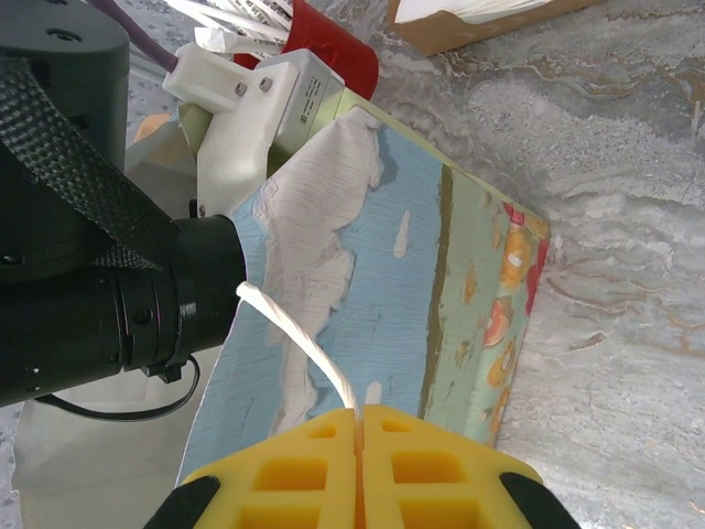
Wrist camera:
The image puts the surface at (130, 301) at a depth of 144 mm.
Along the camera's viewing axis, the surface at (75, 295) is 131 mm out.
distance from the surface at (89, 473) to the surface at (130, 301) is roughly 128 mm
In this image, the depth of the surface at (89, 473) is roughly 212 mm.
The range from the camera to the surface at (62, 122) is 89 mm.
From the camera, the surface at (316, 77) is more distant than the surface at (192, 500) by 122 mm.
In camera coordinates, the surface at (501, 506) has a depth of 56 mm.
